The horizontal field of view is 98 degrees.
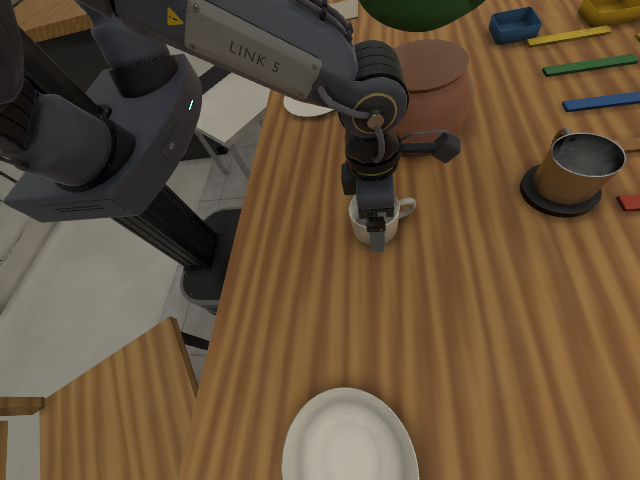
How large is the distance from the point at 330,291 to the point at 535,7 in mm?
1025

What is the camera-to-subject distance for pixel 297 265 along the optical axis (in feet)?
1.799

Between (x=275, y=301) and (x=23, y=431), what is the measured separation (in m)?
1.662

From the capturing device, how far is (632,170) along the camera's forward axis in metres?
0.504

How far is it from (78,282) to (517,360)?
2.125m

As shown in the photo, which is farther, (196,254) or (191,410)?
(196,254)

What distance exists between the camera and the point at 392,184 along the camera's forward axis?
13.69 inches

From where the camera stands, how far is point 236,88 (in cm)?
148.0

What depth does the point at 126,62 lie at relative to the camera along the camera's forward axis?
61.4cm

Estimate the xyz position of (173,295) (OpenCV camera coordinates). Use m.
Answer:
(-0.767, 0.290, 1.452)

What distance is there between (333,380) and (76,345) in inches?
65.33

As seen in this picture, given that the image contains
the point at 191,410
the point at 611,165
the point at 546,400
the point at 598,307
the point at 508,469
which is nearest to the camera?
the point at 508,469

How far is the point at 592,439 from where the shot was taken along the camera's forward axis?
1.128 feet

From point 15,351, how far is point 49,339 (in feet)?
0.661

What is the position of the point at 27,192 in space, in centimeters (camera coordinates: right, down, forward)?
(-57.7, -9.4, 54.8)

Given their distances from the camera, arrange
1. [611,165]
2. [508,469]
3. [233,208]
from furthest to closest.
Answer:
[233,208]
[611,165]
[508,469]

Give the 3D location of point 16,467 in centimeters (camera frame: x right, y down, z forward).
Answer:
(-131.0, 98.2, 119.8)

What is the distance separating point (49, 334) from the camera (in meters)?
1.505

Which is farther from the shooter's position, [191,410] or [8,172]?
[8,172]

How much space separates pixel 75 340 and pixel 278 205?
1.562m

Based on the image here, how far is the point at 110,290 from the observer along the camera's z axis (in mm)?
1569

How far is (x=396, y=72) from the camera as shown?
24.7 centimetres
